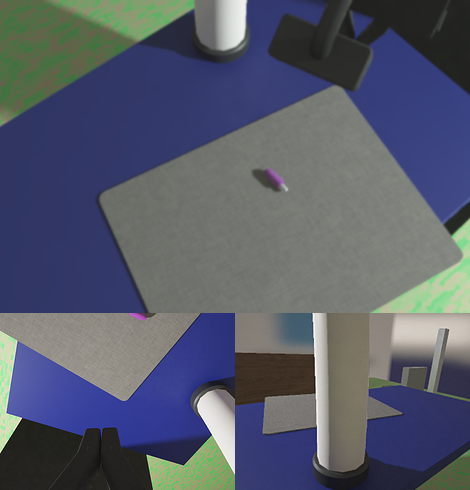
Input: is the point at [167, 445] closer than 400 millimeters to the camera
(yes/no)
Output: No.
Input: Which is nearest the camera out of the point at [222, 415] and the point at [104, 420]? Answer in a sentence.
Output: It looks like the point at [222, 415] is nearer.
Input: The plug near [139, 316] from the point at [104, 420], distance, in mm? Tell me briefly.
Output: Somewhere around 250 millimeters.
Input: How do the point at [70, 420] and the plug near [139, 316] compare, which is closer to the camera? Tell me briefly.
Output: Looks like the plug near [139, 316].
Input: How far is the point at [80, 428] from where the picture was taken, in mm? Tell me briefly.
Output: Approximately 490 millimeters.
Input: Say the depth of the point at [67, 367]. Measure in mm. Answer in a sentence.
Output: It's about 396 millimeters away.
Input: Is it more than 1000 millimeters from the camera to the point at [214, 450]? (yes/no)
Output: Yes.
